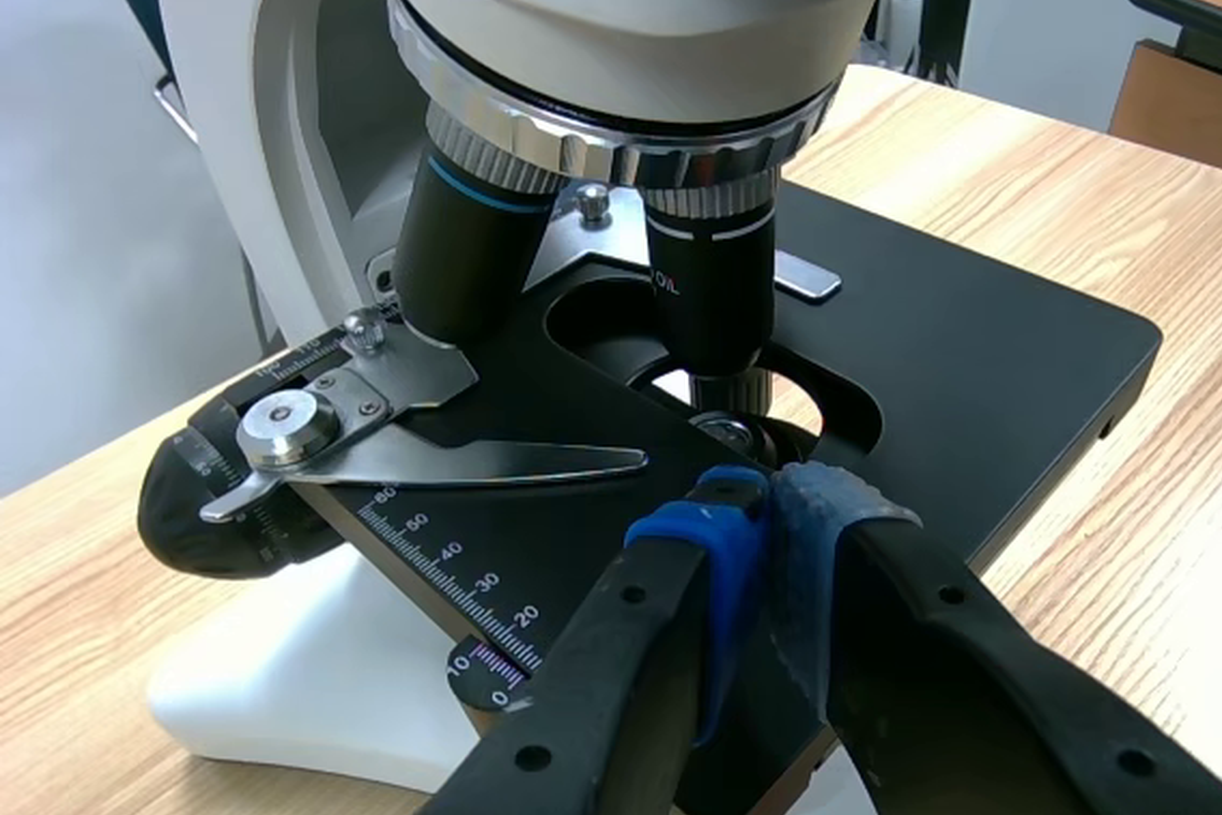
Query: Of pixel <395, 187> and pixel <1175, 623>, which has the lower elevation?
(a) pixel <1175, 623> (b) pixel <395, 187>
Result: a
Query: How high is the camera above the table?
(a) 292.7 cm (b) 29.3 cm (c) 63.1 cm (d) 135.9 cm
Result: b
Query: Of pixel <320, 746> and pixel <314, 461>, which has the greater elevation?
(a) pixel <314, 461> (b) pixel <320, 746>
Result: a
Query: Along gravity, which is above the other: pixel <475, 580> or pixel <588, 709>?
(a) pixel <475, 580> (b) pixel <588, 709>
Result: b
